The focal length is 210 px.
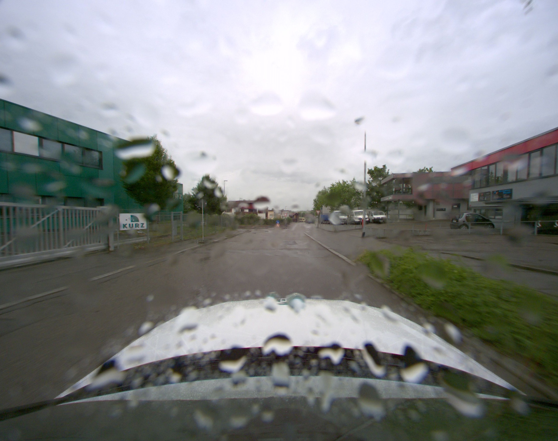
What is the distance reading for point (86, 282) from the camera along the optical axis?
5482 millimetres

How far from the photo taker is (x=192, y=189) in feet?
93.9

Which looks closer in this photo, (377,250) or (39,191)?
(377,250)

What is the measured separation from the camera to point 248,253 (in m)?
10.1

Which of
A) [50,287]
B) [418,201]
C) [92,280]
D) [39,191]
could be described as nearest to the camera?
[50,287]

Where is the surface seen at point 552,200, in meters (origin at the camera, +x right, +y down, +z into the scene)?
(15.89, -1.09, 12.31)

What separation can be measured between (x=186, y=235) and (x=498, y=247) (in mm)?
19283

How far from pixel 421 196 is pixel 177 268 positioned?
106 ft

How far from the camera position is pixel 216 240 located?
16004mm

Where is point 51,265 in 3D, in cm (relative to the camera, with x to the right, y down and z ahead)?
(-791, 157, 714)

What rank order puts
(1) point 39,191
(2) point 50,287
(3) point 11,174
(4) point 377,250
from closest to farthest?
(2) point 50,287, (4) point 377,250, (3) point 11,174, (1) point 39,191

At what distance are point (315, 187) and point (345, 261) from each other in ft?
108

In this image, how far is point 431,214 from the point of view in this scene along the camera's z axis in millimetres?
29575

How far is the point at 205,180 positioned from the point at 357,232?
2011 centimetres

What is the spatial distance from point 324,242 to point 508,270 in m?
8.81

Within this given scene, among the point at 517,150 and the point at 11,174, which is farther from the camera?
the point at 517,150

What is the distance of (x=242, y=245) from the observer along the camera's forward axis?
43.3 feet

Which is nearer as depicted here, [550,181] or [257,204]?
[550,181]

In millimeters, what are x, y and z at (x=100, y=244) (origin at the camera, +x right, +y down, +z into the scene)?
(-8888, 1217, 10169)

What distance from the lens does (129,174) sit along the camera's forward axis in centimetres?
1707

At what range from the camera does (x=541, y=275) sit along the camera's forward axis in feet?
15.4

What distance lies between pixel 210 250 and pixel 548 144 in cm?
2189

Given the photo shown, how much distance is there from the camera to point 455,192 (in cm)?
2830
